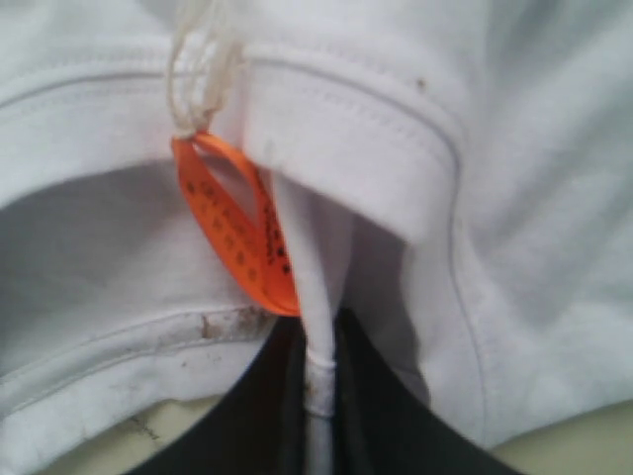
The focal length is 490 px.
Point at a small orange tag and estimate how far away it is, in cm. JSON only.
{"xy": [251, 247], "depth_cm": 10.8}
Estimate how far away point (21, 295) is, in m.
0.12
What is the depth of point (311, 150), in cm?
8.5
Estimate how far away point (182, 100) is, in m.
0.11
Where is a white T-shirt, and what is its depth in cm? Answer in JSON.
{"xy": [499, 239], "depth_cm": 12.2}
